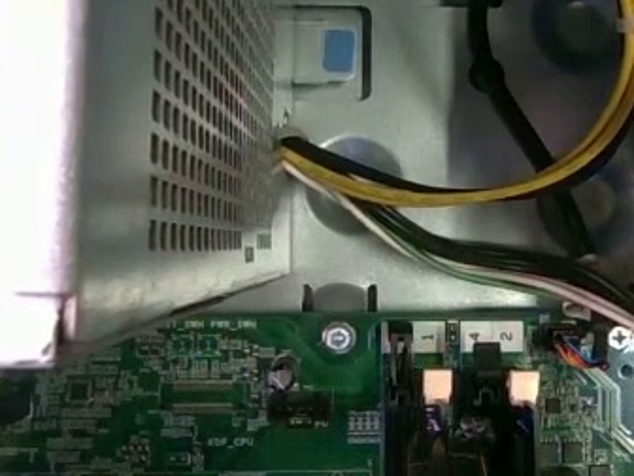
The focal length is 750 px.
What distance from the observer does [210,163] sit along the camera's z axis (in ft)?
0.335

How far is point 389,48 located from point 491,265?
0.067 m

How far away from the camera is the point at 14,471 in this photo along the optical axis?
0.200 meters

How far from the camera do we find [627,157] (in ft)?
0.657

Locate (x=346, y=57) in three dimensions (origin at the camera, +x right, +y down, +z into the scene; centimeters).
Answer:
(0.8, -5.0, 20.7)

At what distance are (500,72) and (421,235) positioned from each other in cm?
5.4

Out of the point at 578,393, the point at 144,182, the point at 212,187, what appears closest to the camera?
the point at 144,182

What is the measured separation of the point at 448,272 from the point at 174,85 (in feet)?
0.410

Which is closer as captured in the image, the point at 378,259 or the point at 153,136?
the point at 153,136

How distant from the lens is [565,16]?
20.2 cm

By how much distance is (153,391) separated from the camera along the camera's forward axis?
0.651 ft

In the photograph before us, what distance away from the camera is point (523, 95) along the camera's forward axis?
203 millimetres

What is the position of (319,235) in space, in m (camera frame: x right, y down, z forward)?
(0.001, -0.001, 0.206)

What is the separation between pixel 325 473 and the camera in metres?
0.195

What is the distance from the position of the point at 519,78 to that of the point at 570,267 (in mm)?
55

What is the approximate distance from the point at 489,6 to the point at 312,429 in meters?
0.124

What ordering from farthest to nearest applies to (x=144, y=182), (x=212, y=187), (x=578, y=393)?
(x=578, y=393) > (x=212, y=187) > (x=144, y=182)

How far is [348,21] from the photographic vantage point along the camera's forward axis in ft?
0.680

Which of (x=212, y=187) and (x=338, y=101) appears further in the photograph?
(x=338, y=101)

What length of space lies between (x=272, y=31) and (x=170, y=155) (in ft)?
0.313

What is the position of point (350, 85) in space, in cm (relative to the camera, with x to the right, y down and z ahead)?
(0.9, -4.3, 20.7)

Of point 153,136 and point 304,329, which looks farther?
point 304,329

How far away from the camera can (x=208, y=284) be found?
0.102 m
